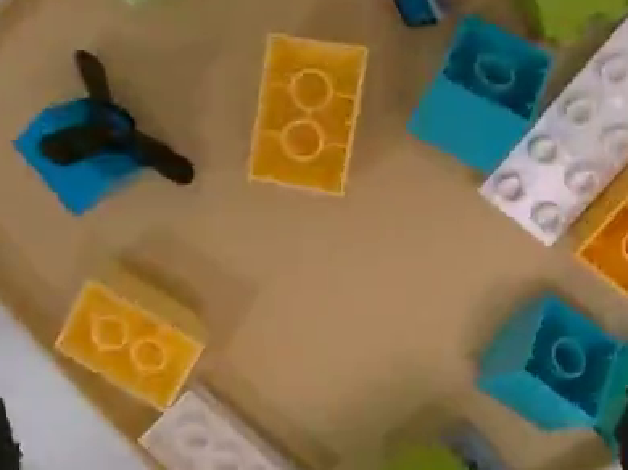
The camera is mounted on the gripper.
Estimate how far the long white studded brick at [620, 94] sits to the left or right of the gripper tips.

right 9.8 cm

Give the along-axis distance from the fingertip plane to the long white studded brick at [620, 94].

12.7 cm

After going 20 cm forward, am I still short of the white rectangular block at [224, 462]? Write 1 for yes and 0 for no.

0

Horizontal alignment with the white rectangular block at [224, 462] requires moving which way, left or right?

left

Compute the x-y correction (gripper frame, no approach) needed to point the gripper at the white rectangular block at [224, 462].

left 3.7 cm, then down 13.1 cm

